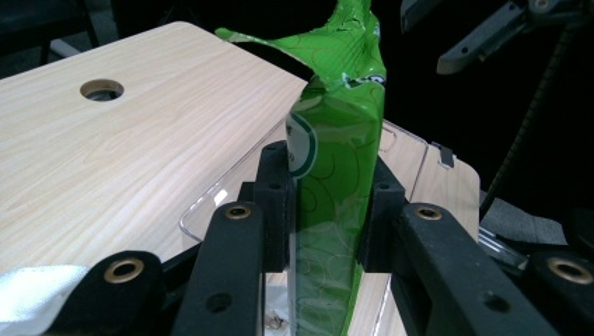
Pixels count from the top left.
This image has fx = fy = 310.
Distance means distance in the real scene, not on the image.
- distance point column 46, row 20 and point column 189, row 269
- About 1103 millimetres
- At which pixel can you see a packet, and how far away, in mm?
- column 334, row 182, 80 millimetres
